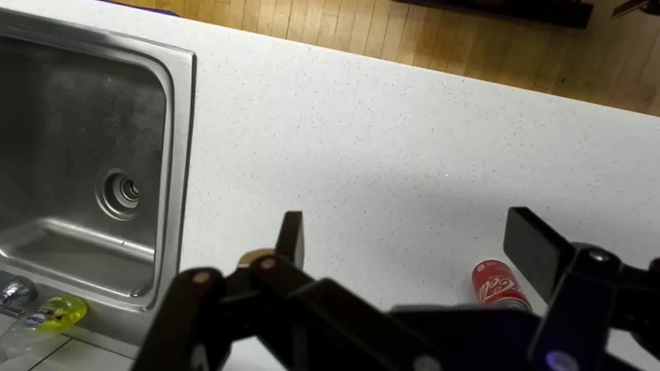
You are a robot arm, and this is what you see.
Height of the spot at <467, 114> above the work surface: 0 millimetres
